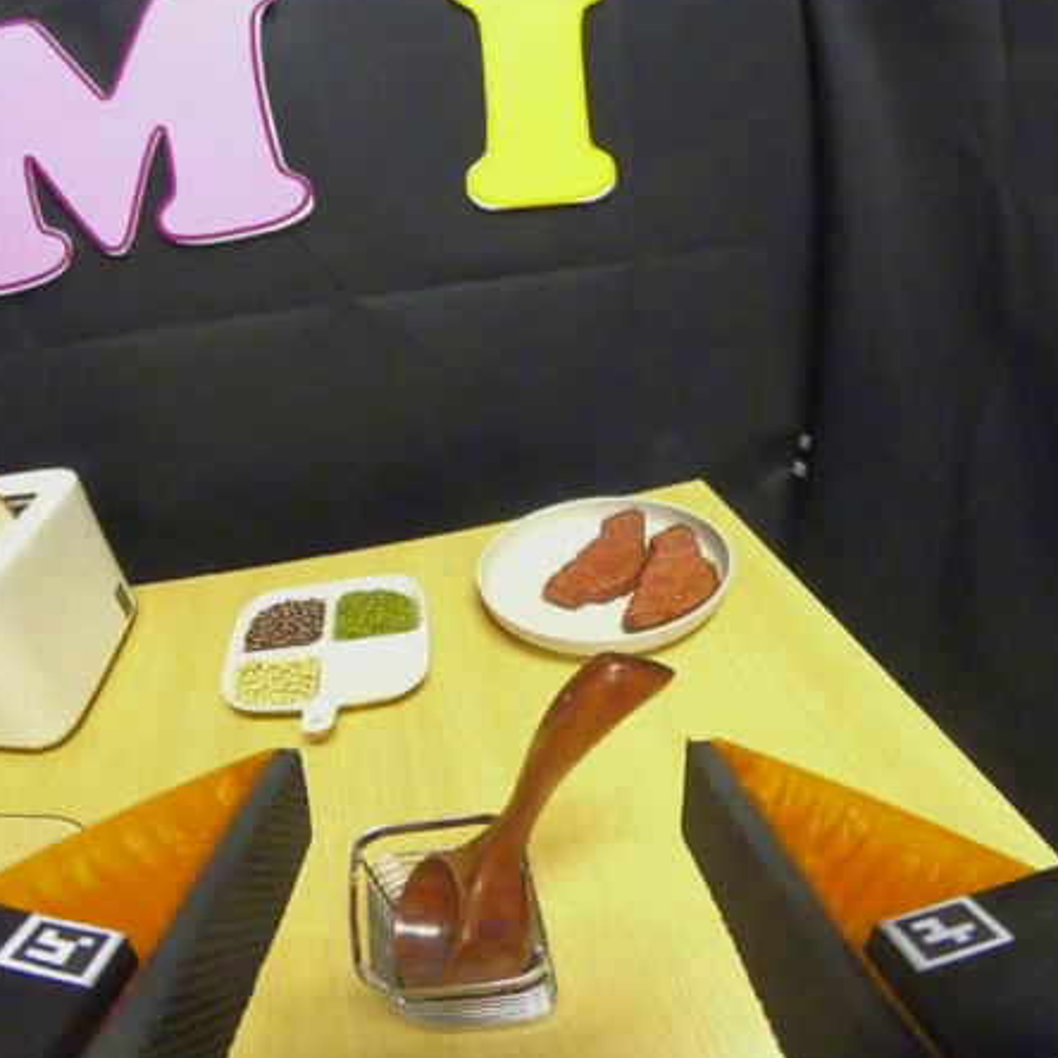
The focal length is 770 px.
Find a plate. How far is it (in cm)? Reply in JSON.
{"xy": [530, 554], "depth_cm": 63.9}
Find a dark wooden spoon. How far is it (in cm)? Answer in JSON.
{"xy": [584, 718], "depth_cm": 25.1}
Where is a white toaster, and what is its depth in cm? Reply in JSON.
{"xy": [17, 632], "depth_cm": 44.1}
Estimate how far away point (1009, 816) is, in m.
0.297
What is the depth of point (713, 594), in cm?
52.1
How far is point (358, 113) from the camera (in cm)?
68.1
